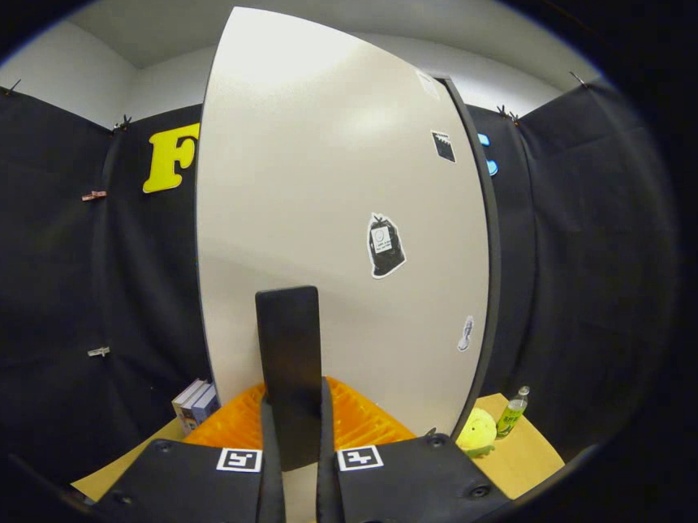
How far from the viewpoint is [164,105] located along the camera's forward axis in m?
0.746

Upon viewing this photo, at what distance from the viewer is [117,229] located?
0.670 meters

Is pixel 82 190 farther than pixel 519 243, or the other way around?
pixel 519 243

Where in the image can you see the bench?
[529,460]

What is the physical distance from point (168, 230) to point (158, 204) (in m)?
0.120

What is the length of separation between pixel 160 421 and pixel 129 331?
17.83 inches

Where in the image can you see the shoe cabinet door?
(334, 208)

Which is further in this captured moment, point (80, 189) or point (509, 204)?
point (509, 204)

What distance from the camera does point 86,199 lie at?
56.8cm

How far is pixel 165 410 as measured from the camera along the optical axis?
0.682 m

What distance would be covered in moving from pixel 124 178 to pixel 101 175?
12.5 cm

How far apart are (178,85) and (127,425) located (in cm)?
169.2

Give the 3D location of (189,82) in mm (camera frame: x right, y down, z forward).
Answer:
(-658, -956, 766)

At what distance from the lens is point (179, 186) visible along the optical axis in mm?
726

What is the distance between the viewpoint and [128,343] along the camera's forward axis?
2.142ft

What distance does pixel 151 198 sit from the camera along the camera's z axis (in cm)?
70.9

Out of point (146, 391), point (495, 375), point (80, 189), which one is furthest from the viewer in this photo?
point (495, 375)

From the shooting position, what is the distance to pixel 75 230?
0.523 meters

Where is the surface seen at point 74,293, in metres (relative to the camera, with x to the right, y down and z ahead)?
(-0.866, 0.113, 0.499)
